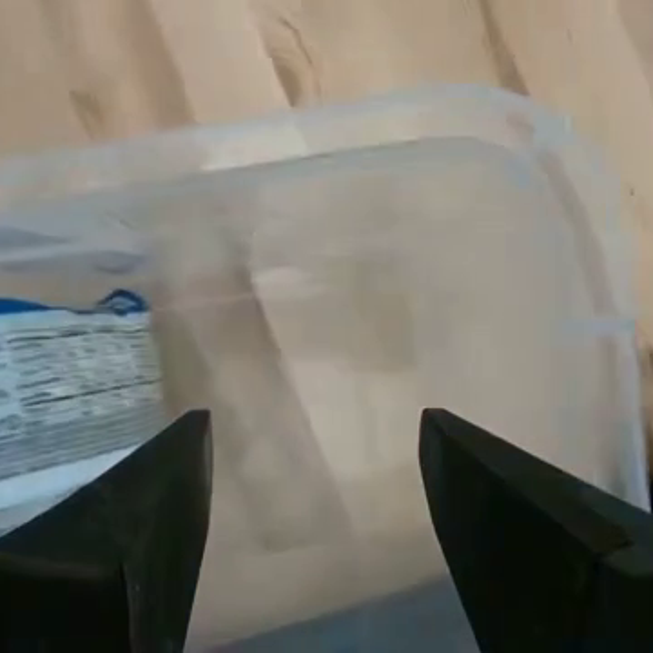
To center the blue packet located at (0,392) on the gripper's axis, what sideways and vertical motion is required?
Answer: 9.0 centimeters to the left, 2.4 centimeters down
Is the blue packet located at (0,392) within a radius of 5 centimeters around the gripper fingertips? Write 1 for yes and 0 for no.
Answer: 0
